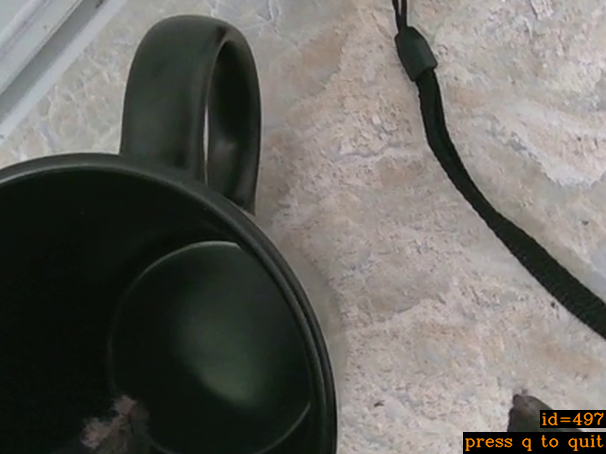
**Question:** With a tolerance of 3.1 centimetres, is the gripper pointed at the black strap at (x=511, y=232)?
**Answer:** no

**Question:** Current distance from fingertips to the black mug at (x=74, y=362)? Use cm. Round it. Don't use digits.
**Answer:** nine centimetres

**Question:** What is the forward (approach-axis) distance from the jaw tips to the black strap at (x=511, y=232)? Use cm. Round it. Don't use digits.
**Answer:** nine centimetres

